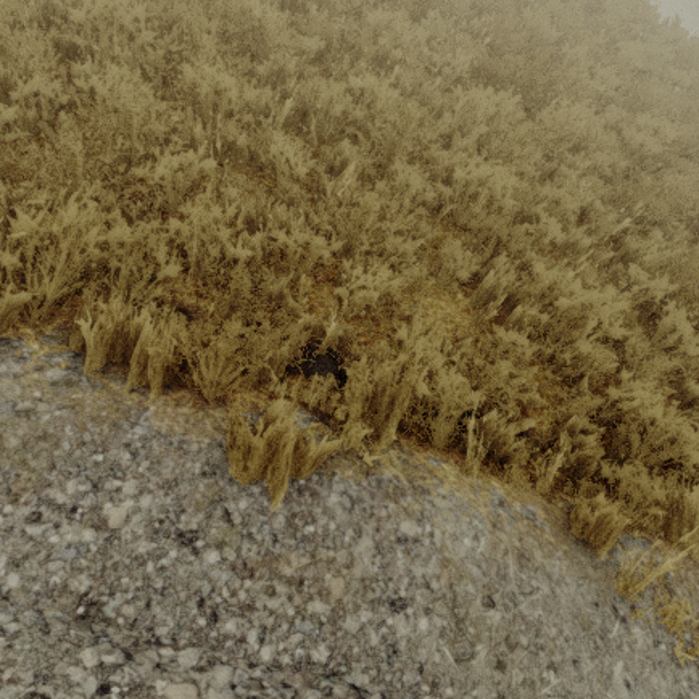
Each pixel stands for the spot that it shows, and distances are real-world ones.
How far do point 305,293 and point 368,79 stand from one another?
2.58 metres

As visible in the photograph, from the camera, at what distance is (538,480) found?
11.2ft

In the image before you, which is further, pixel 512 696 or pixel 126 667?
pixel 512 696

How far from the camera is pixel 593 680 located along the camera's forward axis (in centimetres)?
253

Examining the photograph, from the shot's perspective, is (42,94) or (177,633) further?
(42,94)

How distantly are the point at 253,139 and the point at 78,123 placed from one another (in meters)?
1.38

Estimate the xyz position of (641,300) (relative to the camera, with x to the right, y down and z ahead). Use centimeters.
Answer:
(291, -50, 499)

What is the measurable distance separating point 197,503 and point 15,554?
68cm

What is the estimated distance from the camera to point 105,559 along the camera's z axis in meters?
2.15

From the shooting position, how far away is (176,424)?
8.58ft

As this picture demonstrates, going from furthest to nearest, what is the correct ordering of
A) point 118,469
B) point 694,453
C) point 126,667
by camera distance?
point 694,453, point 118,469, point 126,667

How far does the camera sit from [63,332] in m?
2.96

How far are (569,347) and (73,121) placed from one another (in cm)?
421

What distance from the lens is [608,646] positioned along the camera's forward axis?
2639 millimetres

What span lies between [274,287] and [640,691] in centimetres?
307

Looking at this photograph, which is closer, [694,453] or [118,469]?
[118,469]

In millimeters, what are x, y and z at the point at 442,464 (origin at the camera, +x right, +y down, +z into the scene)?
(578, 704, 3199)

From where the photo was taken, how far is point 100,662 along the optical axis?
1.93 metres

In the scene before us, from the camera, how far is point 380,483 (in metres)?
2.81

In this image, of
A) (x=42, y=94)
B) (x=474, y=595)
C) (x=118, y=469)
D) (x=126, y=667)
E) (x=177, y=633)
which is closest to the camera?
(x=126, y=667)

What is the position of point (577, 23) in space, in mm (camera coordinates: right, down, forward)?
(3971, -5680, 8561)

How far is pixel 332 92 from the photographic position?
467cm

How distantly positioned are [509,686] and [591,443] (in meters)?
1.90
